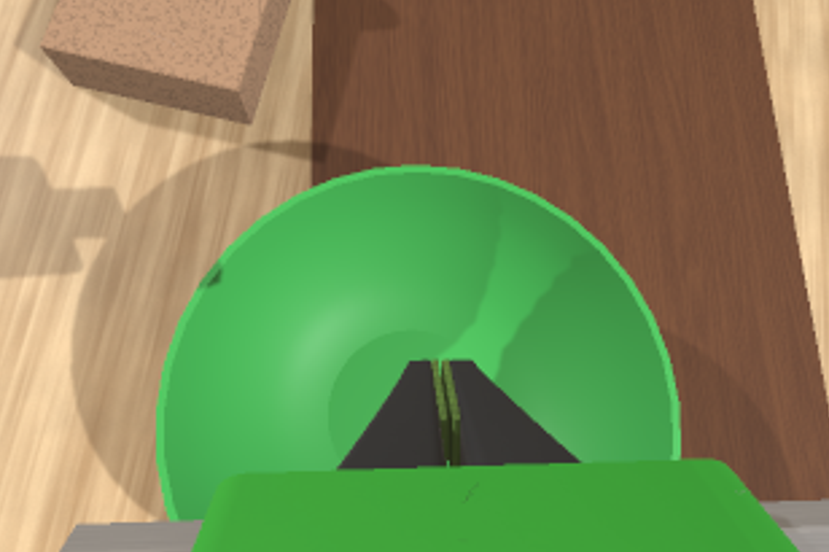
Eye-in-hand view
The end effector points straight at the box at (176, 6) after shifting 11 centimetres to the left and 9 centimetres up.
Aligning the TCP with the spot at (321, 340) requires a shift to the left.
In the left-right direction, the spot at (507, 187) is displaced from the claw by 4 centimetres to the right.
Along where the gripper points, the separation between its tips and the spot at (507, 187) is 13 centimetres.
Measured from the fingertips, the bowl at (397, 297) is 16 centimetres away.
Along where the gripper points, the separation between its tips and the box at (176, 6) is 21 centimetres.
